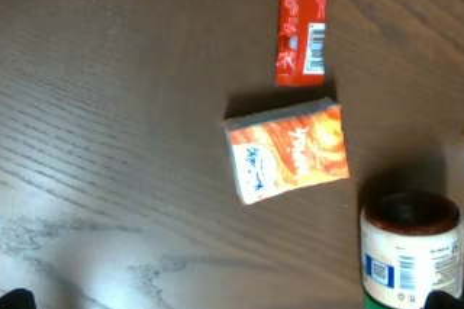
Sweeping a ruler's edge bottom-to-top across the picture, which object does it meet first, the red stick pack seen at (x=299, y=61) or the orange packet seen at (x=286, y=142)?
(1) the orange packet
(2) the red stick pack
(1) the orange packet
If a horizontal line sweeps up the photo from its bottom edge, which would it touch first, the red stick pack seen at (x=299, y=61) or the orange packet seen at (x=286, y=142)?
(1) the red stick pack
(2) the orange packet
(2) the orange packet
